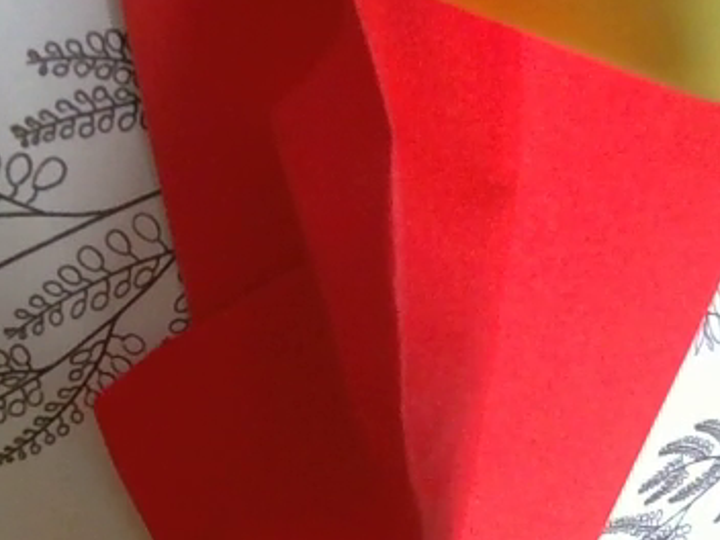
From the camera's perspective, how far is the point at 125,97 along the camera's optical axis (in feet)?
0.254

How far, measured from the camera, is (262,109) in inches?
3.20

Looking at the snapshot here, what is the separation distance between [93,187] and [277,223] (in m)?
0.019

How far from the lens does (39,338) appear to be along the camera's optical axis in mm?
77

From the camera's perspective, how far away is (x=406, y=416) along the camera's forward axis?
91 mm

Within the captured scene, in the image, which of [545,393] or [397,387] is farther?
[545,393]

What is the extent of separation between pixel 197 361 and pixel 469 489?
4.5 centimetres

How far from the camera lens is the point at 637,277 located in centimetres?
11.8

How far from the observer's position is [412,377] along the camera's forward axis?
92mm

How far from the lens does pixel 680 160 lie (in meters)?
0.116

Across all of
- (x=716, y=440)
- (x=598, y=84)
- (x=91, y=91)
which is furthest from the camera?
(x=716, y=440)

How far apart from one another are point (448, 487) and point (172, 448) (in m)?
0.036

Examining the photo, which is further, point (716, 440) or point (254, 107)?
point (716, 440)

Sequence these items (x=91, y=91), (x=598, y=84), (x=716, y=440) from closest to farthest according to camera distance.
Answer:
(x=91, y=91) < (x=598, y=84) < (x=716, y=440)

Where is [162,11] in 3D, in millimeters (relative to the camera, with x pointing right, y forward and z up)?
(-18, 76, 24)

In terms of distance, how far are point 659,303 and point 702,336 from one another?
1.8 cm

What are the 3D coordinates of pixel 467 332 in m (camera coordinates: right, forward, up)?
(0.013, 0.100, -0.008)

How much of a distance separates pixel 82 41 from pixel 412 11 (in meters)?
0.033

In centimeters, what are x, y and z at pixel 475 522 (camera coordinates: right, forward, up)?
(1.6, 11.1, -3.6)

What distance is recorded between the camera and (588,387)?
0.118 metres

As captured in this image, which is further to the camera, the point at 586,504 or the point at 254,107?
the point at 586,504

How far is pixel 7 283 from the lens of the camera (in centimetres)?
7.4

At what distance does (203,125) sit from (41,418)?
3.3 cm
